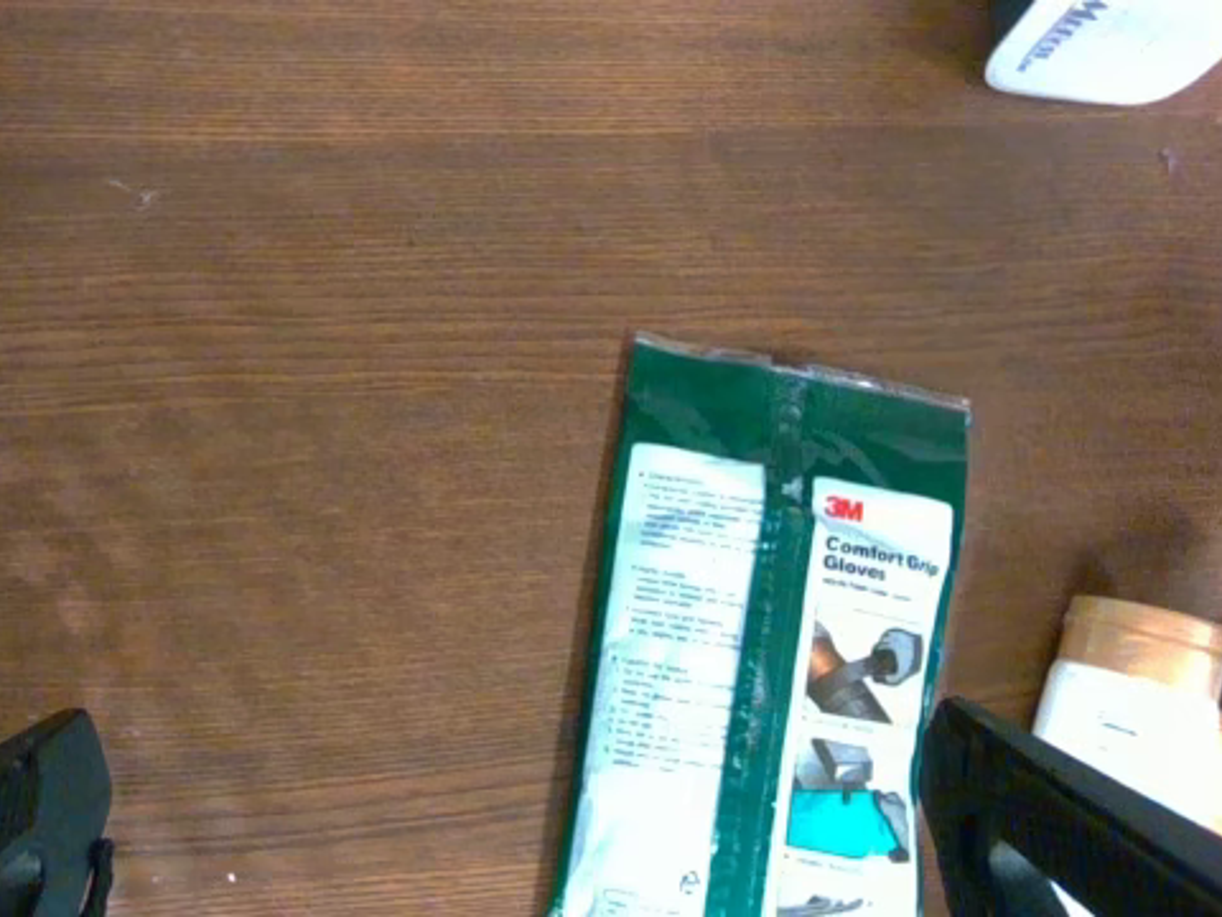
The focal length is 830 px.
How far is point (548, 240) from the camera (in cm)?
33.6
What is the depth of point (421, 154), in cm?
33.6
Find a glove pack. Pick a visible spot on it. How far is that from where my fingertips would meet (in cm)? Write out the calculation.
Where the fingertips would meet: at (511, 753), depth ≈ 9.5 cm
Glove pack: at (772, 666), depth ≈ 30.3 cm
Ahead = object depth - fingertip depth = 30.3 - 9.5 = 20.8 cm
Right of the fingertips ≈ 9.4 cm
Down from the fingertips ≈ 4.2 cm
Total distance = √(ahead² + right² + down²) = √(20.8² + 9.4² + 4.2²) = 23.2 cm
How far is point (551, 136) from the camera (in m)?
0.342
